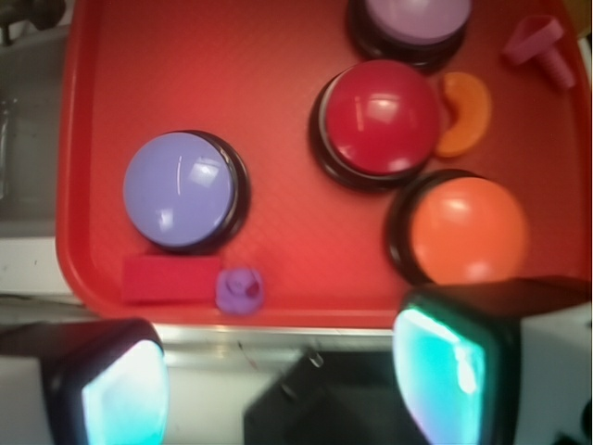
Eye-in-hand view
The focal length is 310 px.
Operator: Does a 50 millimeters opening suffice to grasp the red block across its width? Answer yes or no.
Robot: Yes.
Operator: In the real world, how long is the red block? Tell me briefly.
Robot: Estimated 60 millimeters.
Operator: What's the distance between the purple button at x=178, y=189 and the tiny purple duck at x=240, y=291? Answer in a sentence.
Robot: I'd say 72 millimeters.
